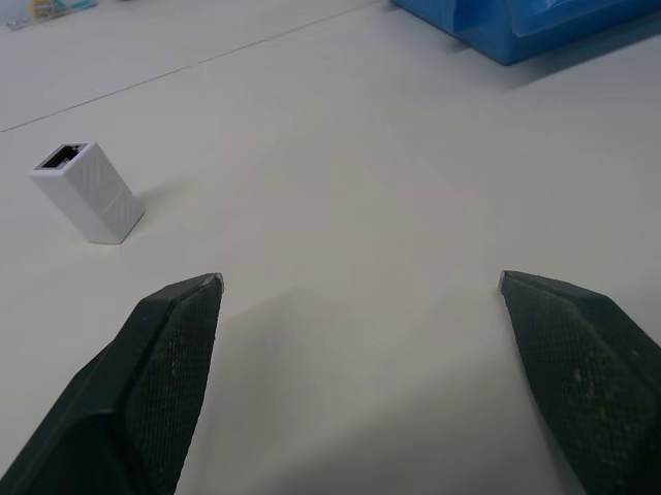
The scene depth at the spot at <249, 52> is 26.2cm.
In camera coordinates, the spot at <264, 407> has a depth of 9.4cm.
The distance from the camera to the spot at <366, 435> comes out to 8.8cm.
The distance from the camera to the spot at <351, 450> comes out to 8.7cm.
